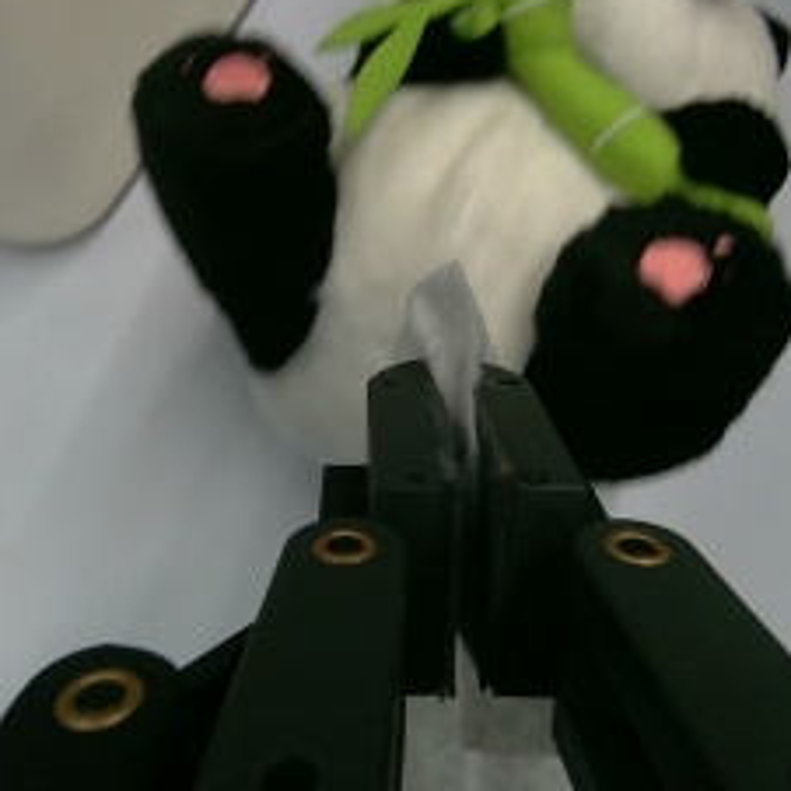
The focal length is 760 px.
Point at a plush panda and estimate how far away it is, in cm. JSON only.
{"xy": [635, 292], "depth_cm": 14.9}
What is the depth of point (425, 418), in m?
0.092
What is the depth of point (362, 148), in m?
0.184
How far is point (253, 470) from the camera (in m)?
0.261
